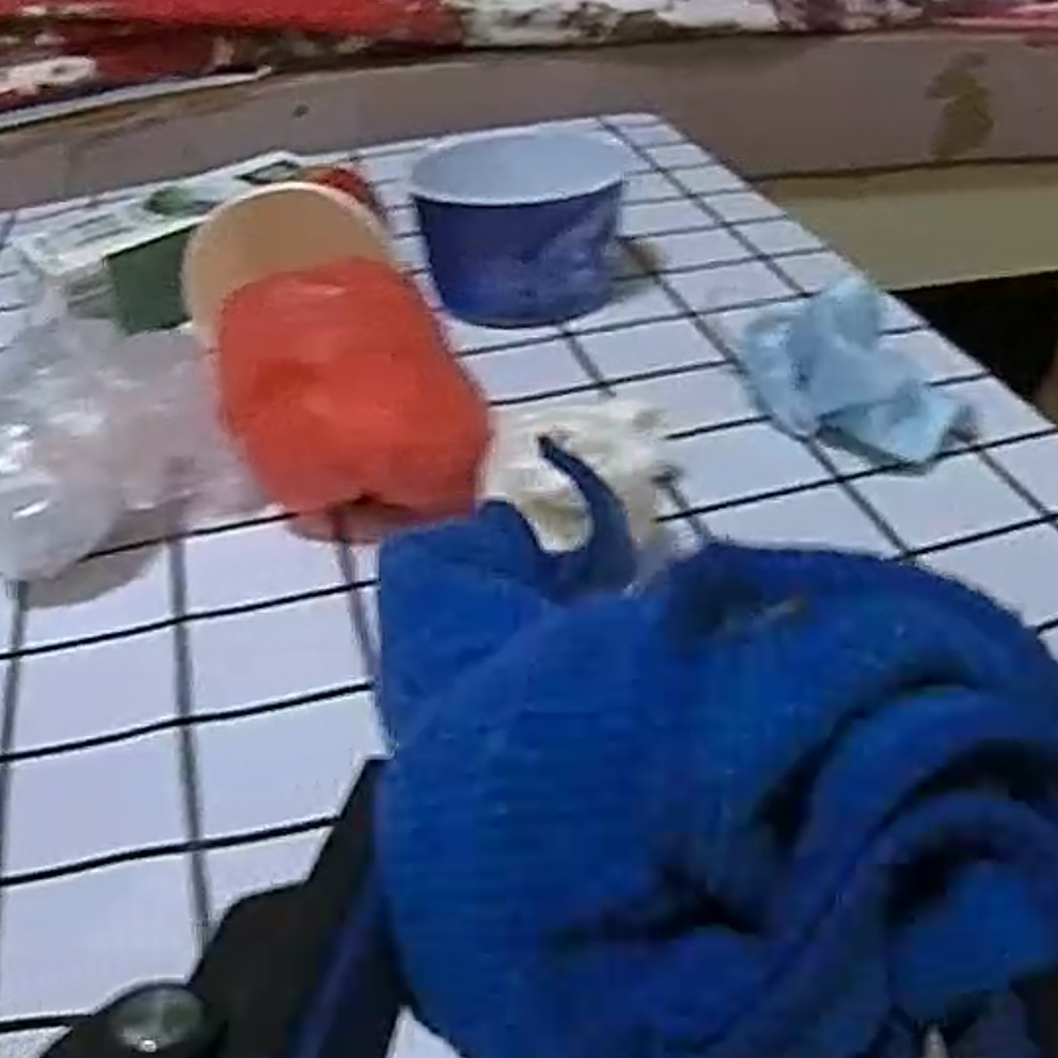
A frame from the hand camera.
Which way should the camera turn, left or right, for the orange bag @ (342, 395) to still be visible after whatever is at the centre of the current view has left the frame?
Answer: left
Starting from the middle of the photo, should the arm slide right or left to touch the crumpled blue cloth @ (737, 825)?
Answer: right
